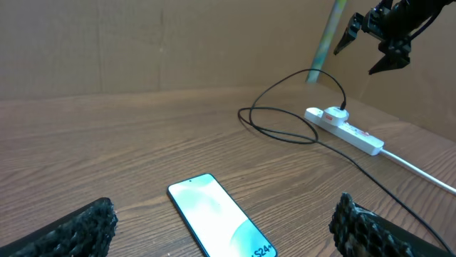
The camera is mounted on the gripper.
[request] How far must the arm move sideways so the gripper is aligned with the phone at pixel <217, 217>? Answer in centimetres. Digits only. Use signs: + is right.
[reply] -1.3
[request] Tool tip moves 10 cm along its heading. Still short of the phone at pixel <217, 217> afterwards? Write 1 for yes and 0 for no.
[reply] 1
